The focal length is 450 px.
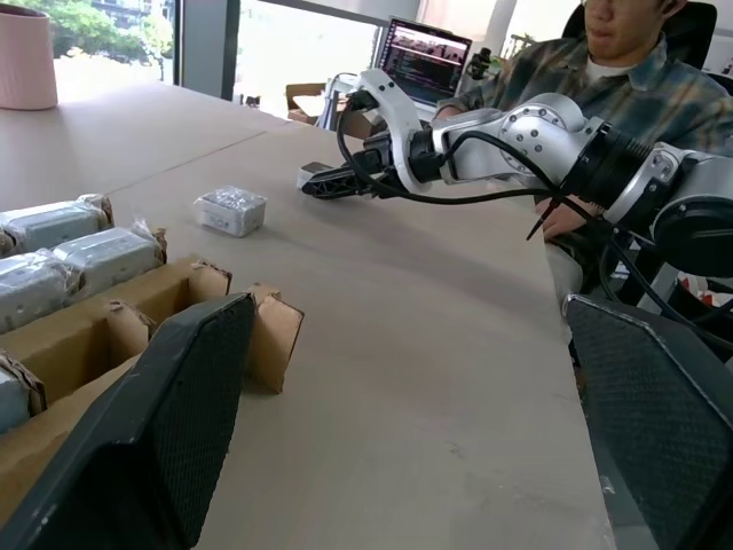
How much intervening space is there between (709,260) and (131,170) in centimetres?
46.4

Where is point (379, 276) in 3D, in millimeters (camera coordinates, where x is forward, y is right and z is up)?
(350, 11, 1)

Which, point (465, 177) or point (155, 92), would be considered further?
point (155, 92)

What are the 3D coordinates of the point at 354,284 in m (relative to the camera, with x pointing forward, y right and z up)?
(0.331, -0.008, -0.005)

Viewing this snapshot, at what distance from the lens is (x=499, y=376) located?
11.01 inches

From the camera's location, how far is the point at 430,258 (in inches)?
15.59

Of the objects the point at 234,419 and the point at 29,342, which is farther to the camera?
the point at 29,342

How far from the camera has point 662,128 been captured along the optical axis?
883 millimetres

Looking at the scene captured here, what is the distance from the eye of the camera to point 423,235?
434mm

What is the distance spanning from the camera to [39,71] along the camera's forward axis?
1.555 feet

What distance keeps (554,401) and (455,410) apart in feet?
0.229

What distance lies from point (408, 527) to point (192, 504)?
0.450 ft

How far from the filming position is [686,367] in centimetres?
6.7

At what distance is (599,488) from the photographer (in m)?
0.222

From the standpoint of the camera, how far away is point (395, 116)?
380 mm

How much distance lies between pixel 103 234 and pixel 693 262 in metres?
0.363

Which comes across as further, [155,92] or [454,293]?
[155,92]

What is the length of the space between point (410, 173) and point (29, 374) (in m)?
0.308

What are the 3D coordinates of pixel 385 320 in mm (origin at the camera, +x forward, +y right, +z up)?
(303, 13, -28)

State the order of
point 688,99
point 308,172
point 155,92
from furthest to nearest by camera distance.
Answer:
1. point 688,99
2. point 155,92
3. point 308,172

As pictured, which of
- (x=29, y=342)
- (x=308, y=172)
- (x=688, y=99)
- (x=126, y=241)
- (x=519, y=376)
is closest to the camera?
(x=29, y=342)

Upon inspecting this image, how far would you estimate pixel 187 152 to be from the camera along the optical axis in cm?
47.9

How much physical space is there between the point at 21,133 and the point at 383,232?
353 mm
